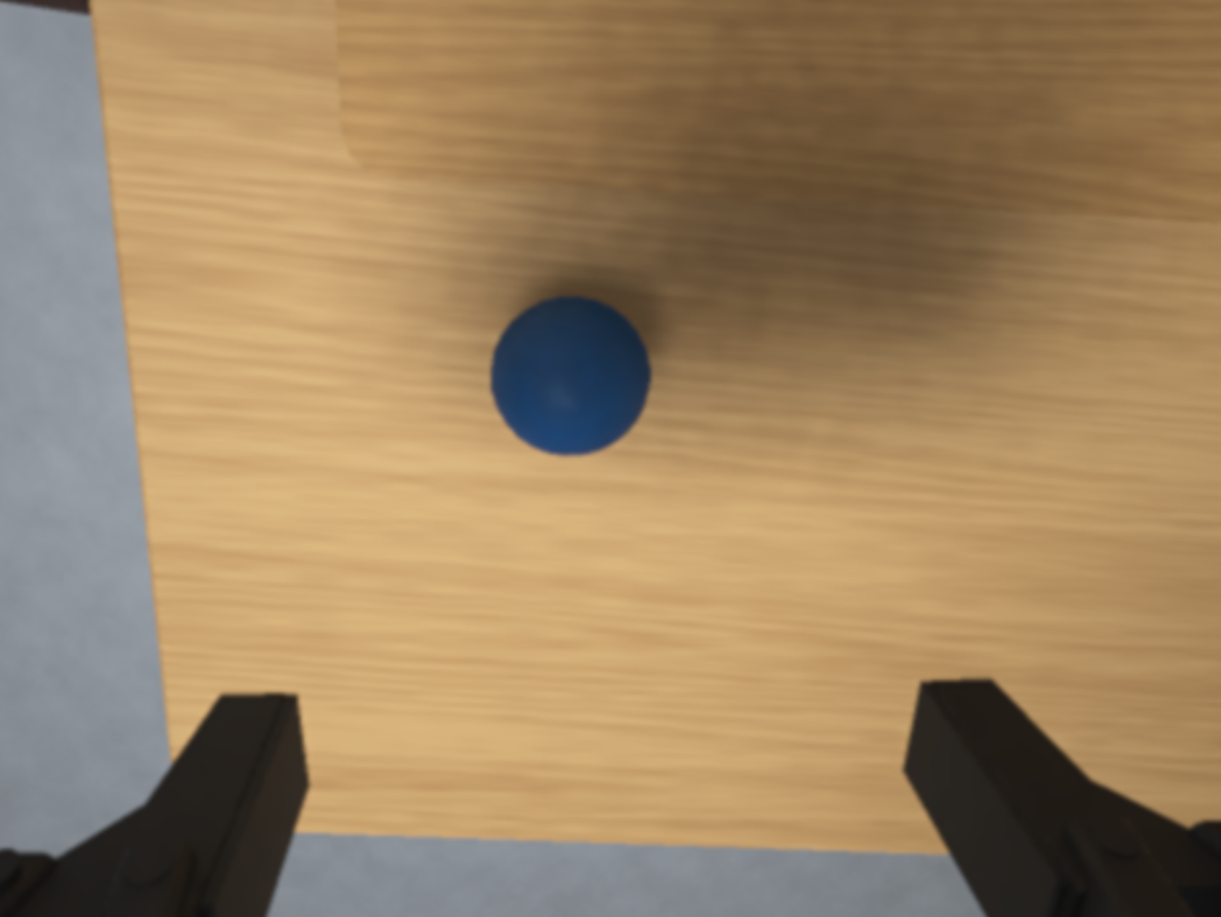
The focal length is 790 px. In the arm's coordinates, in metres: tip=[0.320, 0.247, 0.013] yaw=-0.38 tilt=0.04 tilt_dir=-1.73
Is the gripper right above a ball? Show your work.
Ball: pixel (570, 376)
Where the gripper would land: (571, 443)
Gap right in the picture ≈ -0.001 m
Gap up in the picture ≈ 0.018 m
Picture right, in the arm's axes = (cos(yaw), sin(yaw)) = (cos(-0.38), sin(-0.38)) = (0.929, -0.371)
Picture up, in the arm's axes = (-sin(yaw), cos(yaw)) = (0.371, 0.929)
Move = gap right × picture right + gap up × picture up = -0.001 × (0.929, -0.371) + 0.018 × (0.371, 0.929) = (0.006, 0.017) m
New position = tip + move = (0.320, 0.247) + (0.006, 0.017) = (0.326, 0.264) m
Distance to move = √(0.006² + 0.017²) = 0.018 m
Lined up (within 0.02 m)? 0.018 < 0.02, so yes
